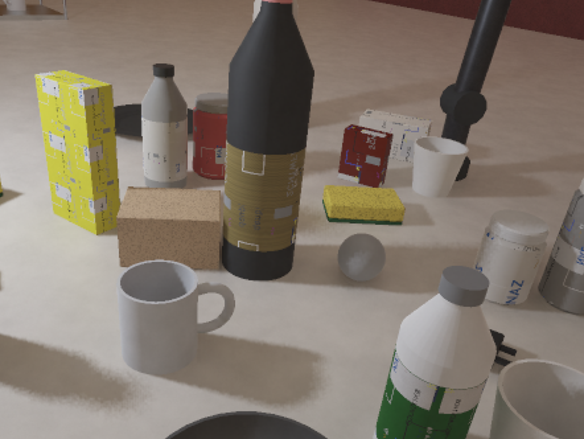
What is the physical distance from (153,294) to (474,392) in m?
0.30

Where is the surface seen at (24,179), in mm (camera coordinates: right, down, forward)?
(-407, -61, 827)

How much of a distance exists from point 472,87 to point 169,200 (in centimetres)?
55.1

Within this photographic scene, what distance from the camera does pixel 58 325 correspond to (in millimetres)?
530

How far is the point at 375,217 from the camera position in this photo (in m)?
0.80

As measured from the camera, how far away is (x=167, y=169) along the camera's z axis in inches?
32.38

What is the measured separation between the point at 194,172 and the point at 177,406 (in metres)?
0.52

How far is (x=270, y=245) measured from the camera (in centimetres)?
61.9

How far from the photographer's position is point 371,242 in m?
0.64

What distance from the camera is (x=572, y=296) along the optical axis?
62.7 centimetres

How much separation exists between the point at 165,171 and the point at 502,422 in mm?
593

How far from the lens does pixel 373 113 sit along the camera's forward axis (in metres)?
1.08

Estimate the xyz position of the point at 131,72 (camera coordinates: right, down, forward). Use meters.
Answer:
(-0.435, -0.397, 1.498)

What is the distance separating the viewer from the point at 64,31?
1.95m
